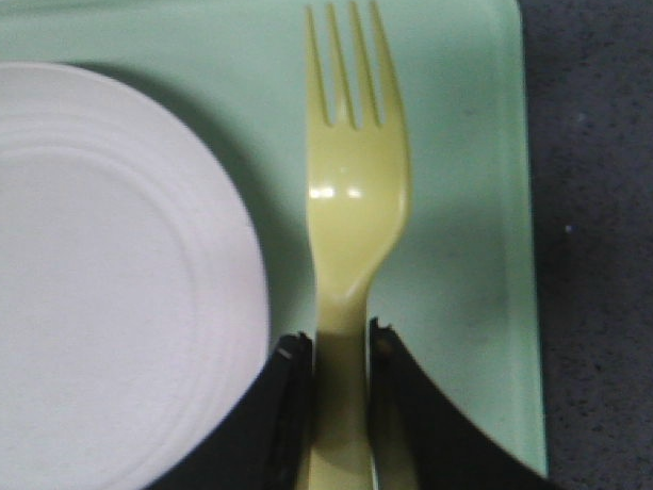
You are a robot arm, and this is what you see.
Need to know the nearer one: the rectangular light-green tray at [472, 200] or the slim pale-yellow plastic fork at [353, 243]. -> slim pale-yellow plastic fork
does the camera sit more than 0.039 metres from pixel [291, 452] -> yes
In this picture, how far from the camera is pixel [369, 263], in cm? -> 11.3
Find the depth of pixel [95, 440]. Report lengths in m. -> 0.239
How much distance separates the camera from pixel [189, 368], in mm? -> 238
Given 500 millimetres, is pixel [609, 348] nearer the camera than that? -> yes
